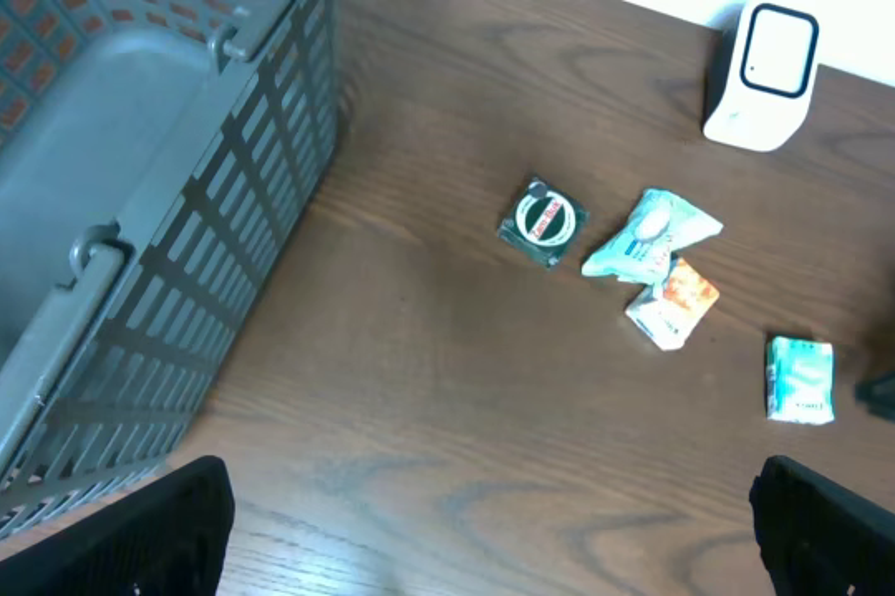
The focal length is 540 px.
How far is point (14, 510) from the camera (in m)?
0.218
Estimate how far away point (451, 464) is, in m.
0.453
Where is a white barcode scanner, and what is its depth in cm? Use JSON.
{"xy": [766, 60], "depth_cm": 51.4}
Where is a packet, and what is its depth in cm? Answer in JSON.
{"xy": [670, 224], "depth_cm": 49.4}
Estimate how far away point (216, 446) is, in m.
0.430
